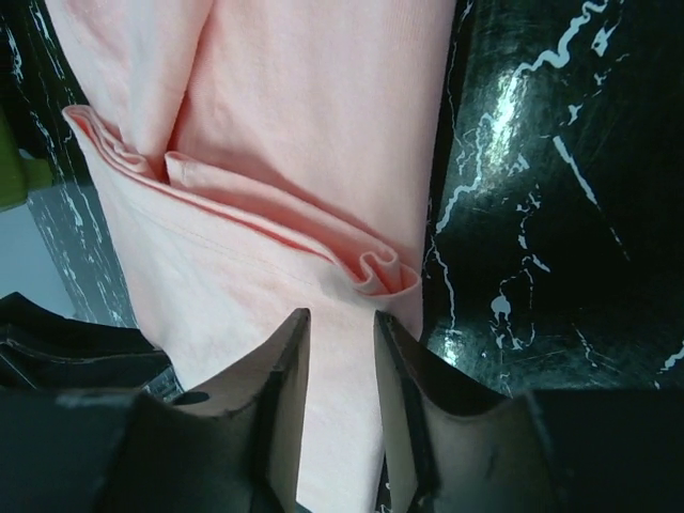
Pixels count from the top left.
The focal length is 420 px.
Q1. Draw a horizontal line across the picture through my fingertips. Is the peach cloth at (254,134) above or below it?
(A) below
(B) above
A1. (B) above

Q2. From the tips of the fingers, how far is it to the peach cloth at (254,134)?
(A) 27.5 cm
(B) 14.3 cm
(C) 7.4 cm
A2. (C) 7.4 cm

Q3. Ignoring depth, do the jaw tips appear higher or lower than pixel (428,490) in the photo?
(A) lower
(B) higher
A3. (B) higher

